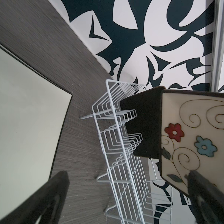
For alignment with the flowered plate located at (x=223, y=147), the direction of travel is right.
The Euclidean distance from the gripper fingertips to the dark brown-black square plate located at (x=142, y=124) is 33.5 cm.
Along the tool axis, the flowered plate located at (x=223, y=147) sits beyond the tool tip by 9.6 cm.
